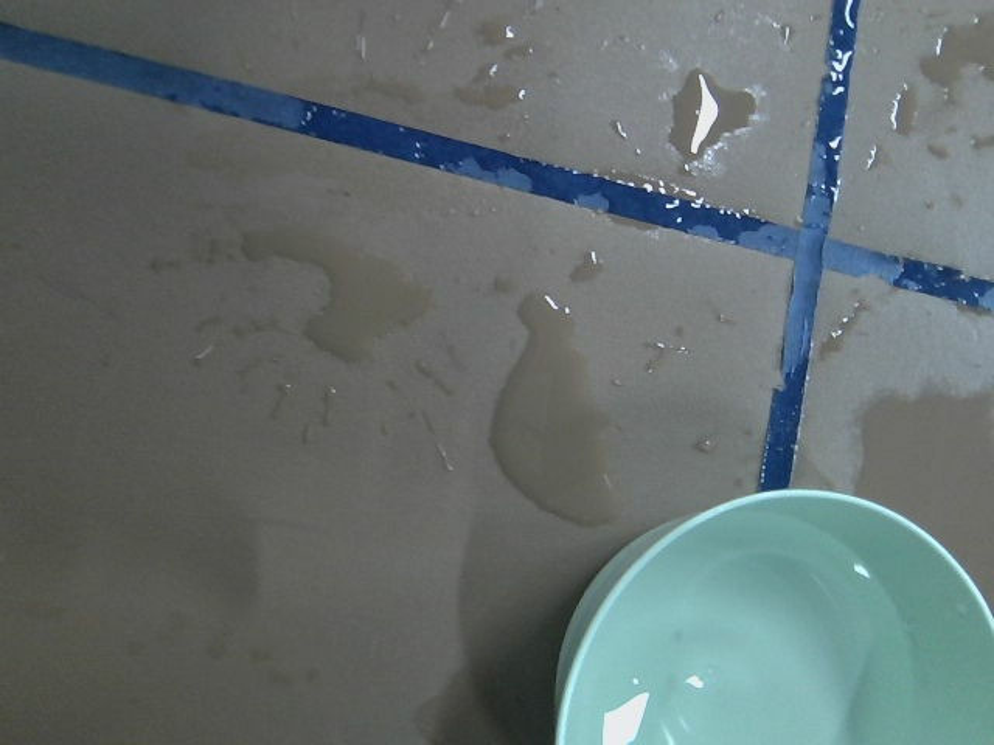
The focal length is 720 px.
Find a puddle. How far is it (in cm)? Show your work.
Location: (547, 433)
Endpoints: (530, 296), (561, 515)
Span in pixels = sqrt((561 - 530)^2 + (515 - 296)^2) = 221 px
Physical span ≈ 6.5 cm
Depth = focal length * physical span / span in pixels = 720 * 6.5 / 221 = 21.2 cm
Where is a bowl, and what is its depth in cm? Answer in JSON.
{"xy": [774, 616], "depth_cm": 21.3}
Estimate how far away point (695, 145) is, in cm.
22.5
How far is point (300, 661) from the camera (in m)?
0.20
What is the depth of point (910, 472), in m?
0.23
